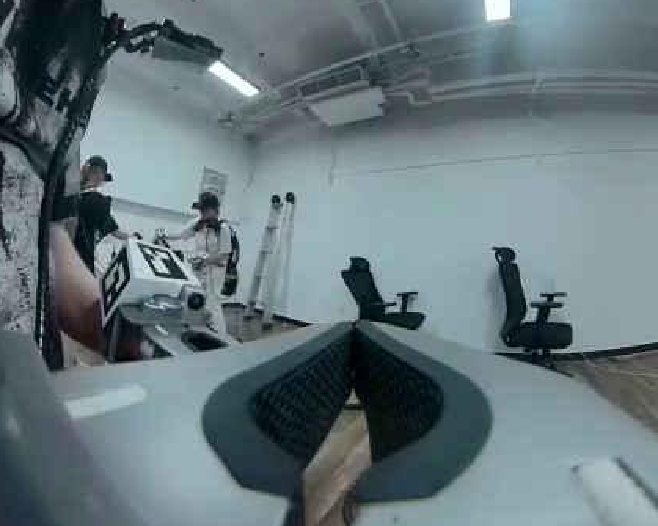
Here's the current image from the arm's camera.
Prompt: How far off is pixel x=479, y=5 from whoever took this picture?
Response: About 1.10 meters.

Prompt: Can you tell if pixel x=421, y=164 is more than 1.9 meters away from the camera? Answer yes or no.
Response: Yes

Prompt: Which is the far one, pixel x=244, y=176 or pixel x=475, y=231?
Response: Pixel x=244, y=176.

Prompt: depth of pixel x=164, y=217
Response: Roughly 2.97 meters.

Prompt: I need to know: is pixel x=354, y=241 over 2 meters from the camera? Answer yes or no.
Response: Yes

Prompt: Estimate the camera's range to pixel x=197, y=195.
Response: Maybe 3.31 meters.

